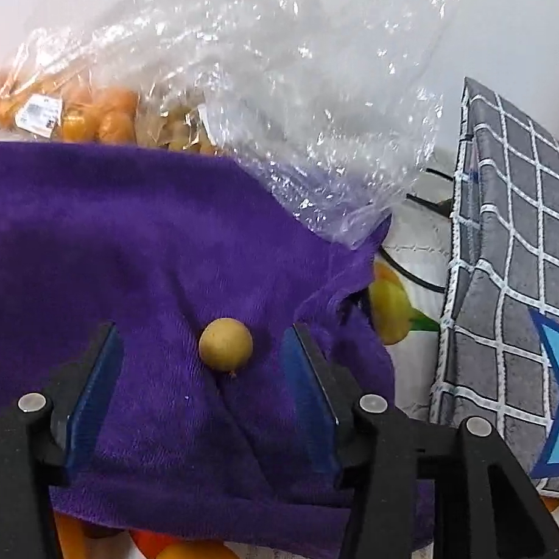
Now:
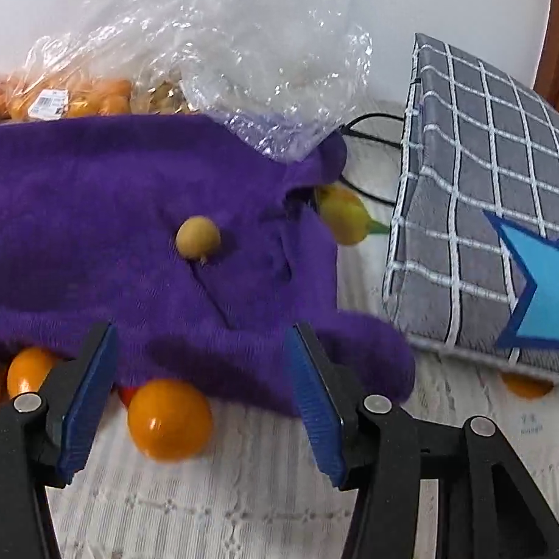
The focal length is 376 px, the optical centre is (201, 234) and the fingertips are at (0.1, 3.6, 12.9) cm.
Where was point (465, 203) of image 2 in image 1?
[512, 299]
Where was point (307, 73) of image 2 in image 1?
[361, 124]
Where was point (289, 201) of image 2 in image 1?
[341, 307]
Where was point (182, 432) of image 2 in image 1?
out of view
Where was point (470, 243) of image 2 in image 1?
[515, 351]
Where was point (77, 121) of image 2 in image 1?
[72, 147]
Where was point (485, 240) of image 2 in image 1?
[528, 346]
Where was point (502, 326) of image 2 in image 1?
[538, 454]
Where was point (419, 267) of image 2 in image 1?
[470, 392]
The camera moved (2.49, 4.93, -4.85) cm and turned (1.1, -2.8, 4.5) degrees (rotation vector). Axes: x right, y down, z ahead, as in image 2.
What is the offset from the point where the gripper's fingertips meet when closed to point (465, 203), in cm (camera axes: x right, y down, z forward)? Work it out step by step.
In image 1: (512, 299)
Lens distortion: too large to triangulate
Depth by eye ≈ 21.2 cm
Right of the camera ≈ 18.2 cm
Down from the camera ≈ -2.1 cm
From the fingertips = (right, down, depth) - fingertips = (18.2, -2.1, 21.2) - (0.1, 3.6, 12.9) = (18.1, -5.7, 8.3) cm
Between the fingers? no
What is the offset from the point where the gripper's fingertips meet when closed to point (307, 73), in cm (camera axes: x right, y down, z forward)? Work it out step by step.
In image 1: (361, 124)
Lens distortion: significant, but it mostly cancels in the depth
Corrected for the turn = (361, 124) rotated by (-1.1, 2.8, -4.5) degrees = (373, 116)
Parallax in x = 373 - 307 = 66 px
Pixels from centre = 373 - 201 = 172 px
Depth = (focal length · move right - pixels from centre · move ahead) / parallax = (376 · 2.49 - 172 · (-4.85)) / 66 = (936.24 - (-834.2)) / 66 = 1770.44 / 66 = 26.8 cm
Right of the camera ≈ 8.3 cm
Down from the camera ≈ -12.6 cm
From the fingertips = (right, down, depth) - fingertips = (8.3, -12.6, 26.8) - (0.1, 3.6, 12.9) = (8.2, -16.2, 13.9) cm
Between the fingers? no
